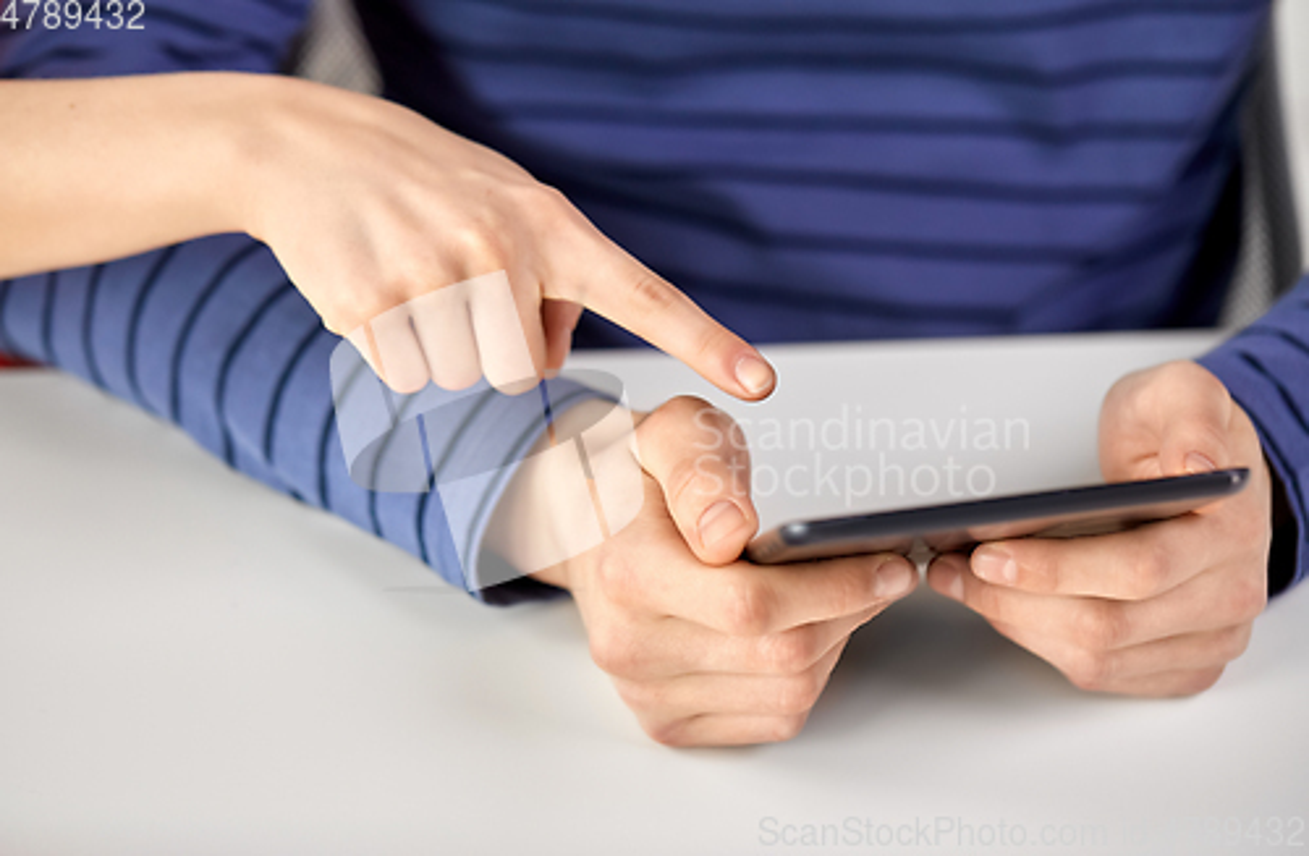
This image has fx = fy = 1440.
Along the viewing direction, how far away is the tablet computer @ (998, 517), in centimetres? about 52.8 centimetres
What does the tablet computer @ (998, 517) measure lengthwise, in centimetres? about 18.5 centimetres
